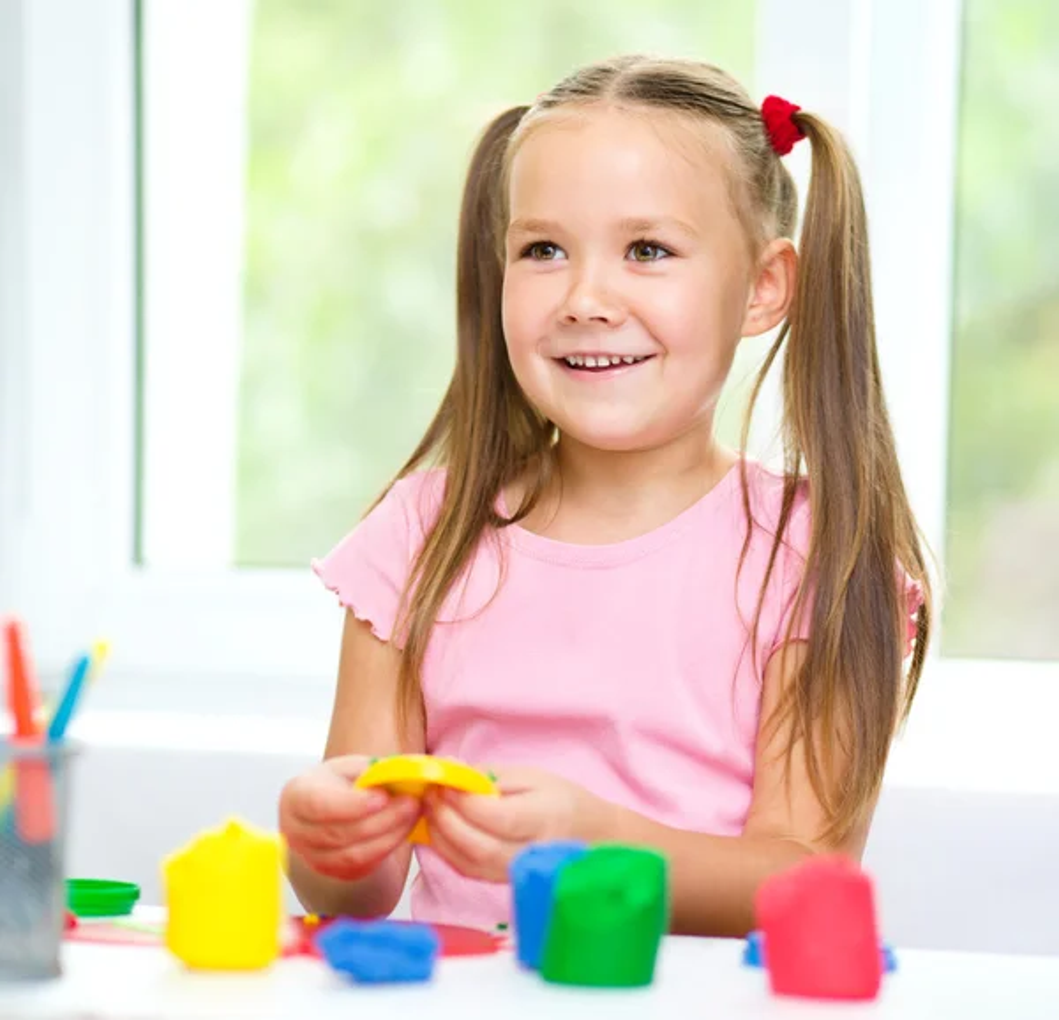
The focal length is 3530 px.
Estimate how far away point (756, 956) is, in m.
1.08
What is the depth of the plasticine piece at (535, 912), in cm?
106.9
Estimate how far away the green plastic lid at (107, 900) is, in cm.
116.6
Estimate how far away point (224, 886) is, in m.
1.06
